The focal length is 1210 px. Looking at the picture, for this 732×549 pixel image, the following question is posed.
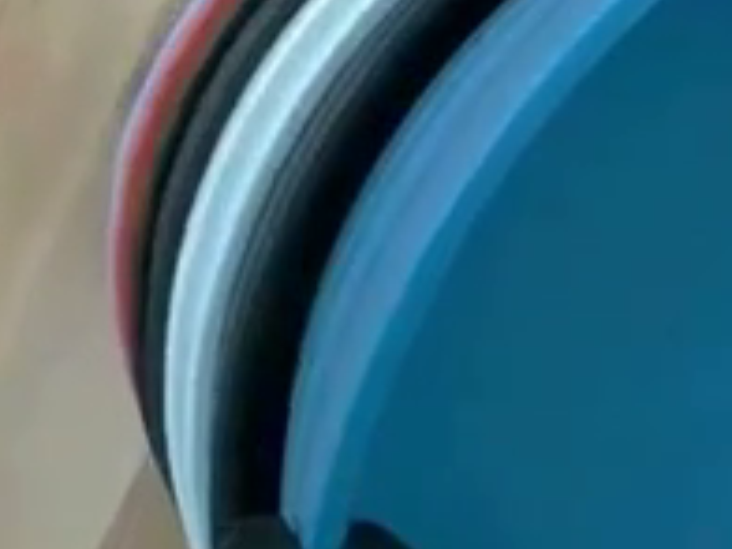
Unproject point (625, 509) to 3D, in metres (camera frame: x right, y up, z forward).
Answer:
(0.030, -0.028, 0.146)

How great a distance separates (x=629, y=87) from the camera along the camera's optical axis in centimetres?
12.5

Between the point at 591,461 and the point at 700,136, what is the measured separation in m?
0.038

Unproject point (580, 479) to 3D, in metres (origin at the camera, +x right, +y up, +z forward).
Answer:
(0.024, -0.024, 0.142)

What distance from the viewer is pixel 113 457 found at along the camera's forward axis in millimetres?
307

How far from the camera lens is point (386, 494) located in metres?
0.130

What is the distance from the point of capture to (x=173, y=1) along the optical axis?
291mm

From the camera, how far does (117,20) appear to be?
28.8cm

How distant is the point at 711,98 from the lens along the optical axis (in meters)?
0.130

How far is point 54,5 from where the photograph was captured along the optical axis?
28.4cm

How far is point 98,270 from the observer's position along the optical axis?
11.68 inches

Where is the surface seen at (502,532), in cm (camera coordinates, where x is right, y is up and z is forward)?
(1.5, -3.0, 13.9)

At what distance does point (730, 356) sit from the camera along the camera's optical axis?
14.5 centimetres
